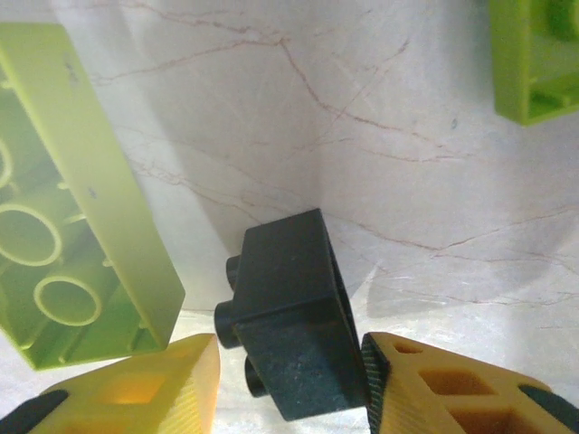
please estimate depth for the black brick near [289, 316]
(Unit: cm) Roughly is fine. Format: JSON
{"result_cm": 6}
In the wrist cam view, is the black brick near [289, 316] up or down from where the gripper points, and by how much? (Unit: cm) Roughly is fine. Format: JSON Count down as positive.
{"down_cm": -3}
